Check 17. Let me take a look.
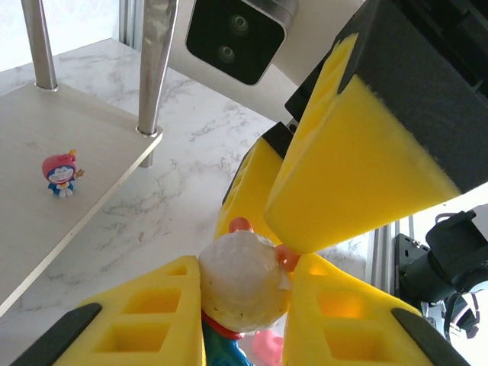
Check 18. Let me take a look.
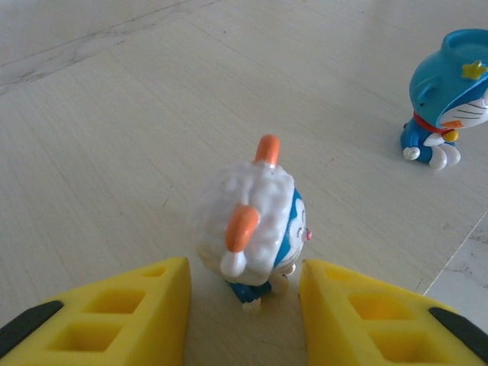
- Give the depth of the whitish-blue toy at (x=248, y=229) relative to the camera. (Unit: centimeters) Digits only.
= 6.6
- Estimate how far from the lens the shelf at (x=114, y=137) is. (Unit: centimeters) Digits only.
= 13.5
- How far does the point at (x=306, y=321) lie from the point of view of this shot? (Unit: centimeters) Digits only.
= 8.6
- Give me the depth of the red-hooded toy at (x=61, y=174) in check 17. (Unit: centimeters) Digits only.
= 29.6
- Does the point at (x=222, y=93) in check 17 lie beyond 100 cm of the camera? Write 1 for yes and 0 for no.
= 0
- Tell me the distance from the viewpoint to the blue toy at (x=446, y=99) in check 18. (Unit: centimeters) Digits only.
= 9.5
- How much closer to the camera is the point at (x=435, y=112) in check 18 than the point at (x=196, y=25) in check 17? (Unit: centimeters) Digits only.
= 3.7
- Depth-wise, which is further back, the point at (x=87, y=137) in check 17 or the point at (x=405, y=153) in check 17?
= point at (x=87, y=137) in check 17
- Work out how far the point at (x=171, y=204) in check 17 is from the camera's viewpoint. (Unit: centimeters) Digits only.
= 43.6
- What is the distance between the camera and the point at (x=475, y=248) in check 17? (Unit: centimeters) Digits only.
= 35.8
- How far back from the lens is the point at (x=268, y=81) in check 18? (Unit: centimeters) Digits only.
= 15.5
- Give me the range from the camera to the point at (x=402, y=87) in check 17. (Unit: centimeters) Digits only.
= 6.7
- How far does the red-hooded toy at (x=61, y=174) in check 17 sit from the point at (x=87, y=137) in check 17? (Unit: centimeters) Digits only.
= 10.5
